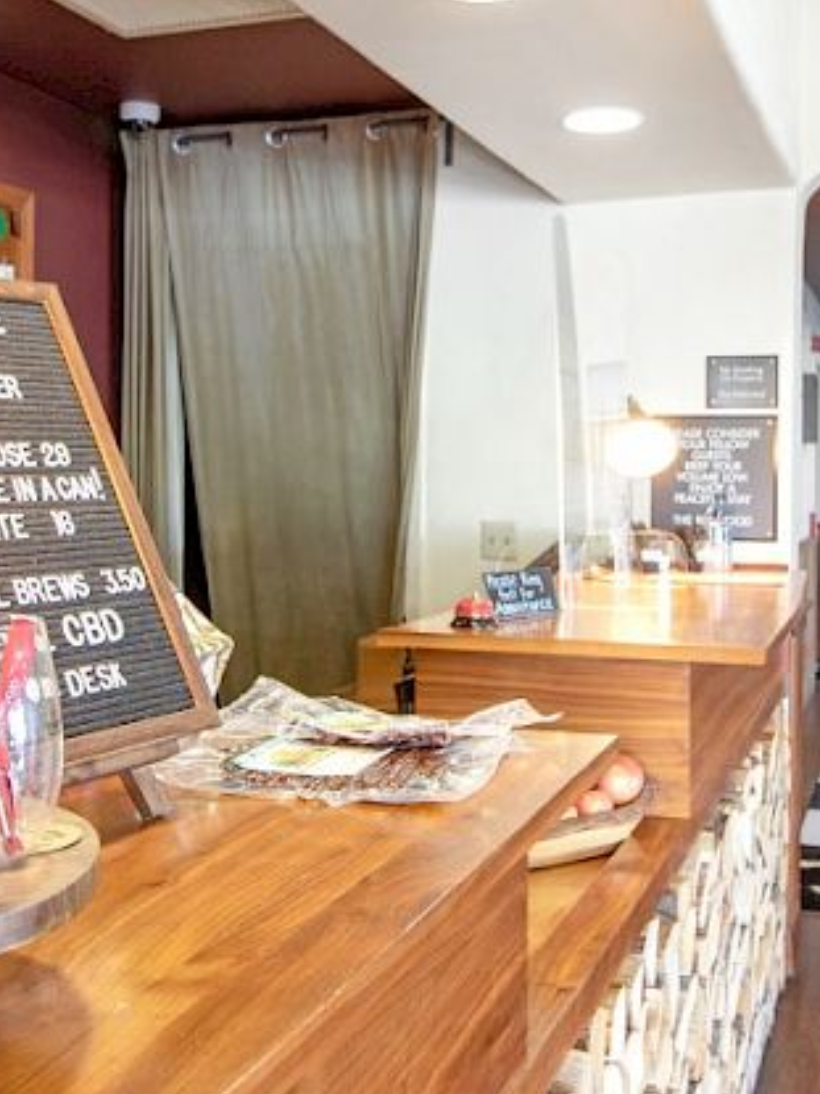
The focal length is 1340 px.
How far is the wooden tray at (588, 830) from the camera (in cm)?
186.0
